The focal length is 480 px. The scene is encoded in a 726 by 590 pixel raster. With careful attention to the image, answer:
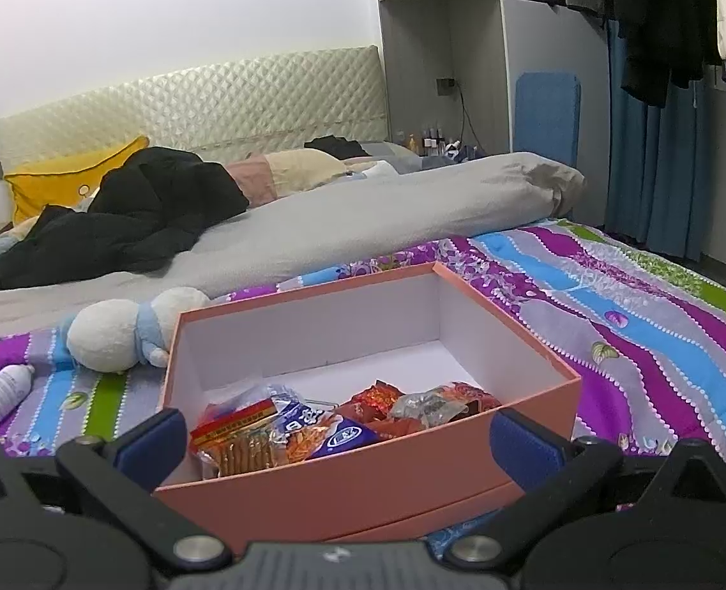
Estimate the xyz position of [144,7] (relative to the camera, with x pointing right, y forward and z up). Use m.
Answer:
(-0.950, 1.659, 1.285)

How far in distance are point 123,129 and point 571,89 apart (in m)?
1.845

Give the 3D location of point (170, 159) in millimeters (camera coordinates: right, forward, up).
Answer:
(-468, 1060, 334)

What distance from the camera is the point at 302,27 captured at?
1946 millimetres

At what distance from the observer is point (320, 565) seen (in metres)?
0.053

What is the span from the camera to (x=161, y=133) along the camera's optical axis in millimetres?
1836

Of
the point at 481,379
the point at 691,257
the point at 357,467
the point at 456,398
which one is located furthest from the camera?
the point at 691,257

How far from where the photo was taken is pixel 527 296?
28.93 inches

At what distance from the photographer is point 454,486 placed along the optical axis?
1.119 ft

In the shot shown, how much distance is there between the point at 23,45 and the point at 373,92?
168.6 centimetres

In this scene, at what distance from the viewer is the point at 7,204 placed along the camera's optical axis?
1.734 meters

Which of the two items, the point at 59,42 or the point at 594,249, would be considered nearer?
the point at 594,249

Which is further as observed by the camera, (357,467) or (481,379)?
(481,379)

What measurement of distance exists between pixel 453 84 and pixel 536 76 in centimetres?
55.6

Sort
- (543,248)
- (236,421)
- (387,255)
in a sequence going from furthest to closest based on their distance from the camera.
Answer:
1. (543,248)
2. (387,255)
3. (236,421)

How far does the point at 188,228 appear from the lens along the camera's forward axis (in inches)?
40.40

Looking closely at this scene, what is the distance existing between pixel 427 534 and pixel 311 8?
221.9cm

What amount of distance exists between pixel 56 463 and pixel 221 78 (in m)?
2.104

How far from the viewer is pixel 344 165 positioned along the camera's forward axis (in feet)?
4.624

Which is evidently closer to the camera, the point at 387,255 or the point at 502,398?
the point at 502,398

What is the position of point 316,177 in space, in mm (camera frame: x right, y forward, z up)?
(-135, 1360, 346)

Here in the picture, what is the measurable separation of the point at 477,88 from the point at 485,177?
1.257 m

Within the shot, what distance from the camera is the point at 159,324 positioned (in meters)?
0.605
